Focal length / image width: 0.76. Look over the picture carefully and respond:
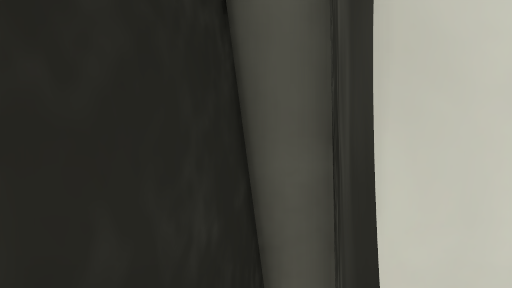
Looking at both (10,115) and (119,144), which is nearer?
(10,115)

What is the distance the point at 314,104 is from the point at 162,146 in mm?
228

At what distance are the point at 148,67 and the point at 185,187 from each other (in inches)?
3.51

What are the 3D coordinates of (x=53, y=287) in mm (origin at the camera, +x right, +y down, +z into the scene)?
(-72, 51, 140)

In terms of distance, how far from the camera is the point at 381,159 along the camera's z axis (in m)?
0.330

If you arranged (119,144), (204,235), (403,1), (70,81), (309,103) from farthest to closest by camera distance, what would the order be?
(309,103)
(204,235)
(403,1)
(119,144)
(70,81)

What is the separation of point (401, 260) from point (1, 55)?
36.4 cm

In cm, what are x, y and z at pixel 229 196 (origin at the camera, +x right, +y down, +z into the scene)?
(-2.6, 5.1, 38.4)

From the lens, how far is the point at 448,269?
37.3 centimetres

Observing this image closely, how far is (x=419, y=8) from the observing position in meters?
0.271

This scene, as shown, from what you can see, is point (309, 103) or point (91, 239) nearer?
point (91, 239)

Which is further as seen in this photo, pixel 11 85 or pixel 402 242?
pixel 402 242

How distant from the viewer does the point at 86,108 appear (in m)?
0.161

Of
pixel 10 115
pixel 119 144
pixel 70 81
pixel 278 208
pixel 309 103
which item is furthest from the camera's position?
pixel 278 208

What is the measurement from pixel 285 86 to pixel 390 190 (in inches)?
6.02

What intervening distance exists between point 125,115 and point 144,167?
0.032 metres

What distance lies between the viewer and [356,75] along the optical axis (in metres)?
0.030

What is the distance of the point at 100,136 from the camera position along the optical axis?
0.559ft

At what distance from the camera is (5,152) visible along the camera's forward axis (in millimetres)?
121

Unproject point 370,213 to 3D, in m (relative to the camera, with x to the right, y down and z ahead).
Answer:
(0.006, 0.004, 0.022)

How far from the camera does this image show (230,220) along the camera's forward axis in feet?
1.265

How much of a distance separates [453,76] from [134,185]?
9.30 inches

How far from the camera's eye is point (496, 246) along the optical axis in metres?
0.353
